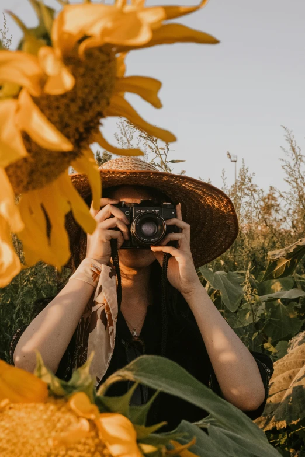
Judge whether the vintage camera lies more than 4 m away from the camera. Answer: no
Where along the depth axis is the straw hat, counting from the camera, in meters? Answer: 1.84 m
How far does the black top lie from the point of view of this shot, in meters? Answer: 1.92 m
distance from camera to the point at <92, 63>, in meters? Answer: 0.86 m
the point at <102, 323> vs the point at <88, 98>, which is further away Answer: the point at <102, 323>
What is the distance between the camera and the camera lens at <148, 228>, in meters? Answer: 1.74 m
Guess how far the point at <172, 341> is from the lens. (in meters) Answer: 1.93 m
